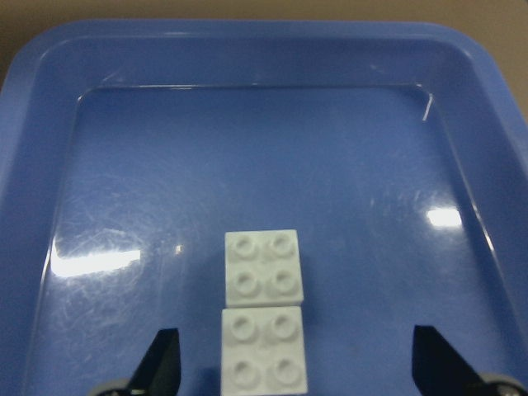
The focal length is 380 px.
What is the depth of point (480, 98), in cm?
21.4
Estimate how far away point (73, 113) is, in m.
0.219
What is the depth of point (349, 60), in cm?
23.5
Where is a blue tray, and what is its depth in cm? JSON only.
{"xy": [158, 136], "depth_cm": 21.7}
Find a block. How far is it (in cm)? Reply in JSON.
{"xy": [262, 338], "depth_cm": 15.1}
